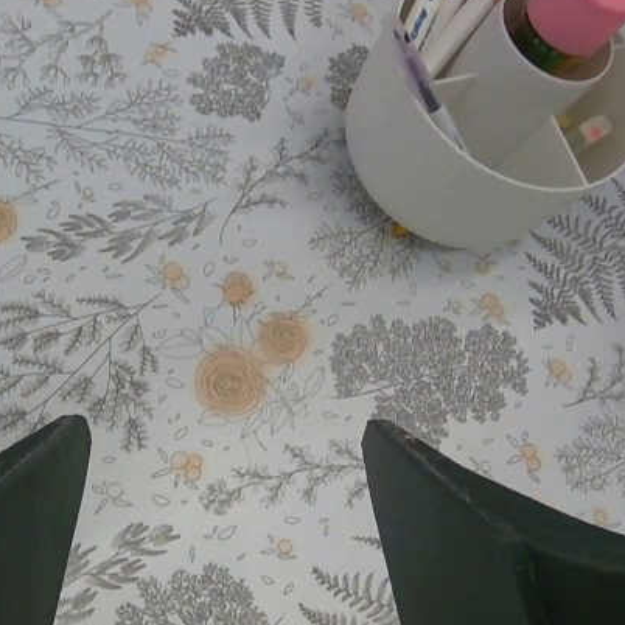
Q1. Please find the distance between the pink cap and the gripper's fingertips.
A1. Roughly 10.1 in.

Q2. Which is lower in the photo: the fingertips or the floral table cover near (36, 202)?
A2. The fingertips.

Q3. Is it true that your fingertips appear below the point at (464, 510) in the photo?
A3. No.

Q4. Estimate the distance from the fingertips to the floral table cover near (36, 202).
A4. Roughly 9.7 in.

